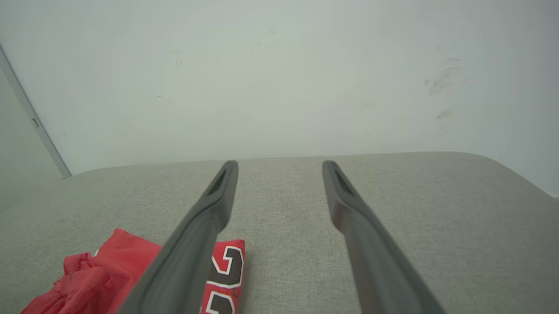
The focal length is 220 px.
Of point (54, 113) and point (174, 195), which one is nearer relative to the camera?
point (174, 195)

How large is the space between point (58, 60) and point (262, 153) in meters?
0.806

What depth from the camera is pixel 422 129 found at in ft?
2.008

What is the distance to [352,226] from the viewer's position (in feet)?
0.244

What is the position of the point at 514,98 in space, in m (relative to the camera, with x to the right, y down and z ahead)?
(0.631, -0.147, 0.533)

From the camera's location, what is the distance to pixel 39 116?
85.3 cm

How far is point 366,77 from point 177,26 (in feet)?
1.849

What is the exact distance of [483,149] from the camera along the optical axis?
60.0 centimetres

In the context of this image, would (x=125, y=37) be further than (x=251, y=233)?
Yes

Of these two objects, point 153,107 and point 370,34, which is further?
point 153,107

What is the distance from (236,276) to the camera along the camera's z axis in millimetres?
206

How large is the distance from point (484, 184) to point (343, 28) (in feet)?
1.518

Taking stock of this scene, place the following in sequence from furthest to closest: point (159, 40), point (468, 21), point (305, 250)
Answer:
point (159, 40) > point (468, 21) > point (305, 250)

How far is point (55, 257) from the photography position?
0.951 feet

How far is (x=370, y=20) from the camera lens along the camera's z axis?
0.528m

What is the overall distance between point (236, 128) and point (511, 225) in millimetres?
656

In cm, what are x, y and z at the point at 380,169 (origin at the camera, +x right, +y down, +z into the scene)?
(19.1, 3.0, 39.4)

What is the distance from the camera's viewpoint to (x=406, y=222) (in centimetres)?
27.0

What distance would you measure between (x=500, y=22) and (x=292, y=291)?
74.2 cm

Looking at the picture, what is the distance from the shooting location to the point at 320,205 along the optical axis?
317mm

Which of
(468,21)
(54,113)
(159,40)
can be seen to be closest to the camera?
(468,21)

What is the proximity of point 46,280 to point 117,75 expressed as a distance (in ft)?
2.204

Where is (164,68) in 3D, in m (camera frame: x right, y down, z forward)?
(-0.358, -0.271, 0.670)
